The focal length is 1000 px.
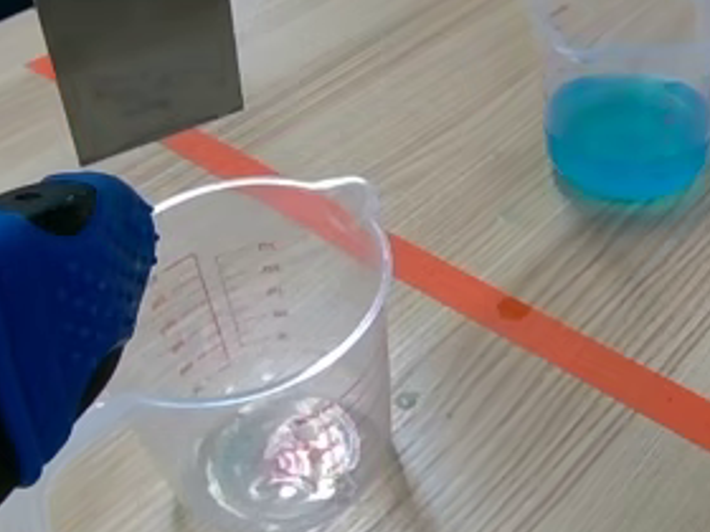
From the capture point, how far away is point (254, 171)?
19.16 inches

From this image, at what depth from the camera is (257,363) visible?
372 mm

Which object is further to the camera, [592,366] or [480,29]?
[480,29]

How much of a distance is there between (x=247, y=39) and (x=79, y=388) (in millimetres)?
504

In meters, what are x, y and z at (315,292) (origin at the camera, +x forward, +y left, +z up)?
(0.350, 0.013, -0.009)

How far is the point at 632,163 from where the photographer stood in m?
0.419

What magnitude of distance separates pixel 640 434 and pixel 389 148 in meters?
0.204

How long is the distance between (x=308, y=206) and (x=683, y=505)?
0.155 metres

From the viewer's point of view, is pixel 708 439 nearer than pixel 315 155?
Yes

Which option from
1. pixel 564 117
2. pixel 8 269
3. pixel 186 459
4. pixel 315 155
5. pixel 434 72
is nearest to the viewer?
pixel 8 269

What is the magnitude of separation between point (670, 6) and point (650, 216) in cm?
10.1

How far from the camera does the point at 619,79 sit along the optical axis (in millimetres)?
394

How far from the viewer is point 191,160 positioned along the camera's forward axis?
49.8cm

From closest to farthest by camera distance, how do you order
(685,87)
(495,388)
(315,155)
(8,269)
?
(8,269), (495,388), (685,87), (315,155)

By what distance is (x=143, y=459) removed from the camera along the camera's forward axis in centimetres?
36.4

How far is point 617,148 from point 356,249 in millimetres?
154

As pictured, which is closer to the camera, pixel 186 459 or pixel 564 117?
pixel 186 459

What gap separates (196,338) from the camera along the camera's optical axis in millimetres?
354

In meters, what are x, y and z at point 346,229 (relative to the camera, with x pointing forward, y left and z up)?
(0.324, 0.002, 0.012)

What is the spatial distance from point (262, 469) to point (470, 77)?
0.292 m

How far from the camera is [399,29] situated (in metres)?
0.579

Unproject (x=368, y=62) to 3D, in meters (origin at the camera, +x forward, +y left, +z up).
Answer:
(0.554, -0.008, 0.115)

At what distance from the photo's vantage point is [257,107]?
1.736ft
